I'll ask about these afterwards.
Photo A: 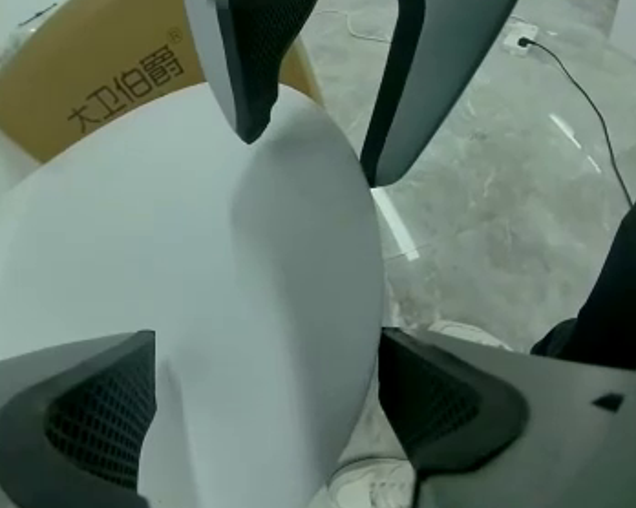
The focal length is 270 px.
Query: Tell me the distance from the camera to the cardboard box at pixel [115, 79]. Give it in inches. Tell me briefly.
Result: 16.4 inches.
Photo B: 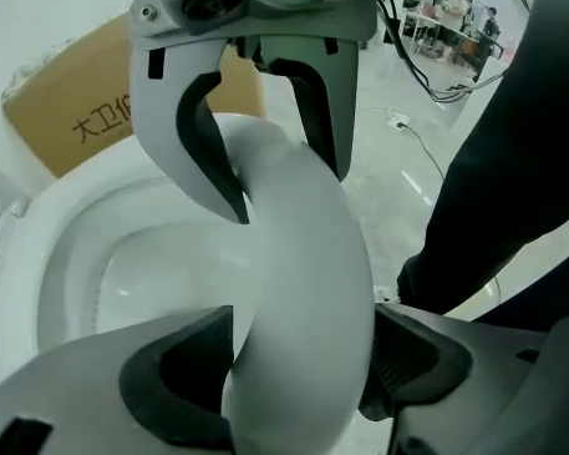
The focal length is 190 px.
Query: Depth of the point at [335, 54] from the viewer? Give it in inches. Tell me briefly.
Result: Around 2.4 inches.
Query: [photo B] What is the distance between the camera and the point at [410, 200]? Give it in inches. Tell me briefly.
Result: Roughly 25.9 inches from the viewpoint.
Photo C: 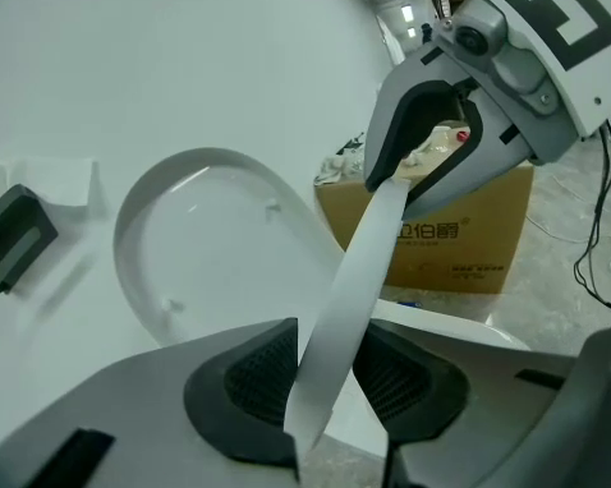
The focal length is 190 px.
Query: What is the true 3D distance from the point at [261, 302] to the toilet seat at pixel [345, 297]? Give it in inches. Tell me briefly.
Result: Looks like 12.5 inches.
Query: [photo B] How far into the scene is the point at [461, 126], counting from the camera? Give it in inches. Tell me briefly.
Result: Somewhere near 33.2 inches.
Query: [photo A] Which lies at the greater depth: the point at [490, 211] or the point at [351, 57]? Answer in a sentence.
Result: The point at [351, 57] is the farther one.
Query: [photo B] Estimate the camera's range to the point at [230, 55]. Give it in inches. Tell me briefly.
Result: Approximately 15.2 inches.
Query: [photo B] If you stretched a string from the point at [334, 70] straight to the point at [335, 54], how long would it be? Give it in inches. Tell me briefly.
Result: Best guess: 0.3 inches.
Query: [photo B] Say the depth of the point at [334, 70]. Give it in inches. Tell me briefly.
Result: Estimated at 2.6 inches.
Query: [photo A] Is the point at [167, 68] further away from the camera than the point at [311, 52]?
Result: No
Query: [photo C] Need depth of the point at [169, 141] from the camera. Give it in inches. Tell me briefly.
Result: Depth: 15.0 inches.
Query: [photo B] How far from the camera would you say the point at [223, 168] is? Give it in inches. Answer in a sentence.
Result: I'd estimate 4.2 inches.
